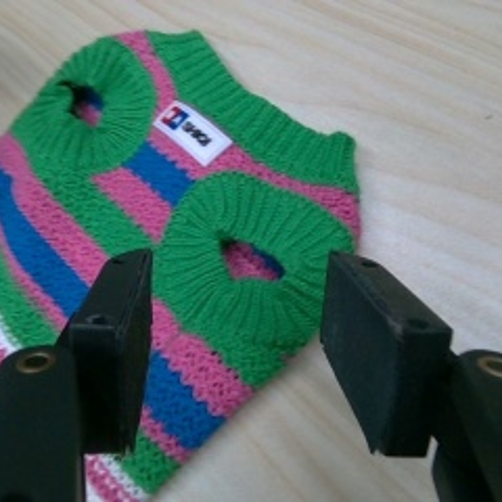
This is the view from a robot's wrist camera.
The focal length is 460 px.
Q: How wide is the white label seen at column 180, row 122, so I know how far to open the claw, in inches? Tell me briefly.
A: My estimate is 0.5in.
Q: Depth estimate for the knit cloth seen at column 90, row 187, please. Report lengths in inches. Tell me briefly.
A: 7.2in or so.
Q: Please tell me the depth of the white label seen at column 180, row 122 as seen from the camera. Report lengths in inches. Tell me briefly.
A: The white label seen at column 180, row 122 sits about 6.8in away.
